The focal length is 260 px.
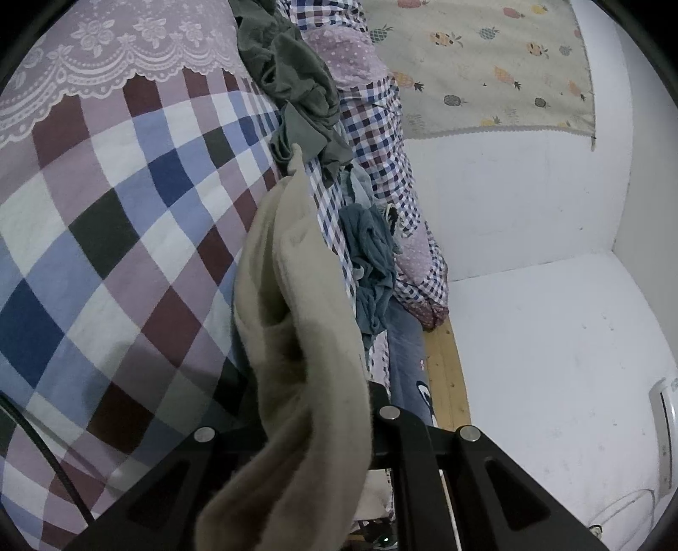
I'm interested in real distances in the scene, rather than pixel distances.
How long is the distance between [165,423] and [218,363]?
45mm

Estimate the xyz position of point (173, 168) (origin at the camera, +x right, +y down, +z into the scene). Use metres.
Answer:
(-0.078, -0.062, 0.099)

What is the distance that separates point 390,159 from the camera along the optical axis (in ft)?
2.608

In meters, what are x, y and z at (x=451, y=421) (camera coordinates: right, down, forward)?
(0.586, 0.635, 1.094)

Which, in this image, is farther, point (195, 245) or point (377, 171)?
point (377, 171)

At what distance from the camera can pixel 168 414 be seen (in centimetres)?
8.5

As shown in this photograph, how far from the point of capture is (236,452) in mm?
68

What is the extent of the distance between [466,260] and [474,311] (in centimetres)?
36.4

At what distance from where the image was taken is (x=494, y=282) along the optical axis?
1.671 meters

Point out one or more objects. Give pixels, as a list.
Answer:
- beige garment (296,305)
- checked bedspread (106,237)

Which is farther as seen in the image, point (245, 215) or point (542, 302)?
point (542, 302)

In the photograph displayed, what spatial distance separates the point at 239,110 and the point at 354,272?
0.441m

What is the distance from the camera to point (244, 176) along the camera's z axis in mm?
157

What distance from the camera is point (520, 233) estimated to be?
1437 millimetres

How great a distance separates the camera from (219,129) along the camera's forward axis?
0.130 metres

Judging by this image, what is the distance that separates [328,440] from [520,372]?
1601 millimetres

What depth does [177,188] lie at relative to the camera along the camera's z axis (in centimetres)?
10.3

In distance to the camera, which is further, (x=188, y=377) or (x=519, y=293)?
(x=519, y=293)
